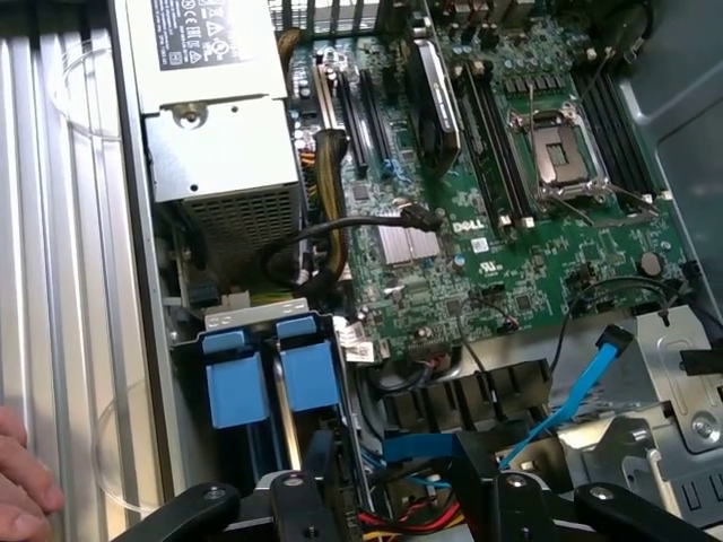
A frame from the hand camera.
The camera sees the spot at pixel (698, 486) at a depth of 25.7 centimeters.
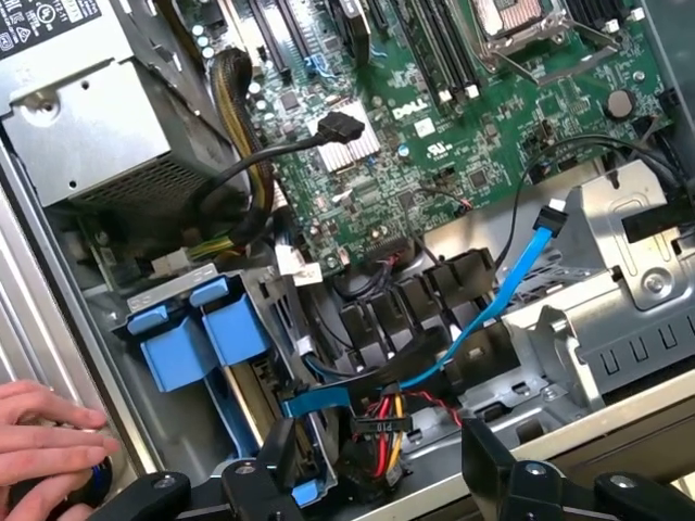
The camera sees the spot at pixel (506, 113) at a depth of 33.4 centimeters.
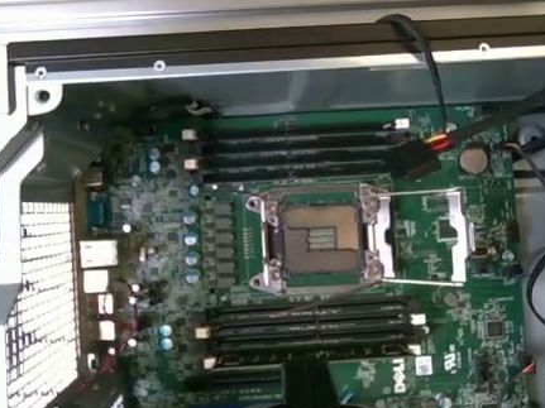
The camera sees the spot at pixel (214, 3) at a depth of 38.1 centimeters.
